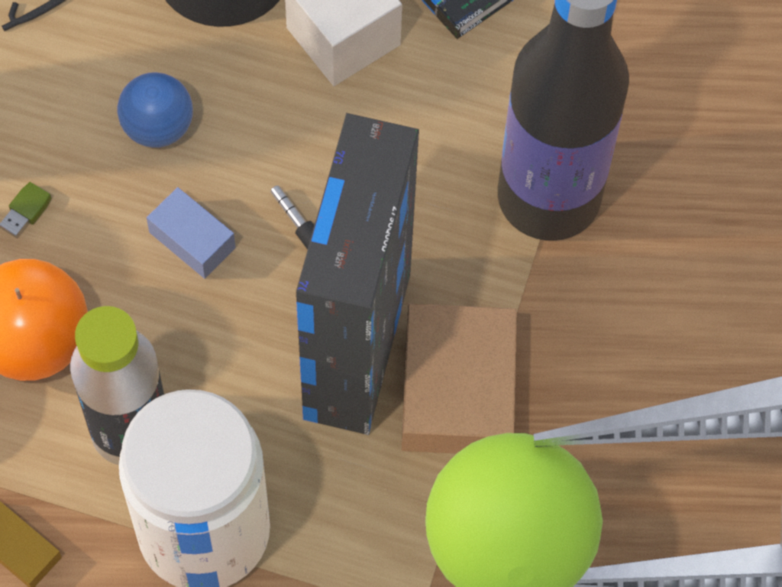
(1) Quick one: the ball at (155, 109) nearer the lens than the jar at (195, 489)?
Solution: No.
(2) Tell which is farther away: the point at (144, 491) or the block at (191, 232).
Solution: The block at (191, 232).
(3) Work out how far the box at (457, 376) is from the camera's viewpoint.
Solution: Approx. 121 centimeters.
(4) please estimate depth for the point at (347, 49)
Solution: Approx. 129 centimeters.
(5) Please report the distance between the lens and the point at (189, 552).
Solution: Approx. 113 centimeters.
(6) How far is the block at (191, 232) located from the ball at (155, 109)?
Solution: Approx. 7 centimeters.
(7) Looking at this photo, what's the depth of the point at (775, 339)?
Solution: Approx. 126 centimeters.
